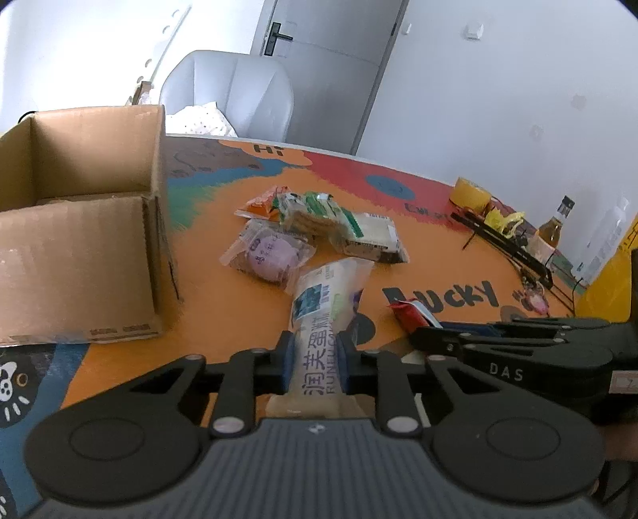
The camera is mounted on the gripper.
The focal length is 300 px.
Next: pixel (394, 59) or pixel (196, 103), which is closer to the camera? pixel (196, 103)
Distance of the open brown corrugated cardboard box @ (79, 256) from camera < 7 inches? yes
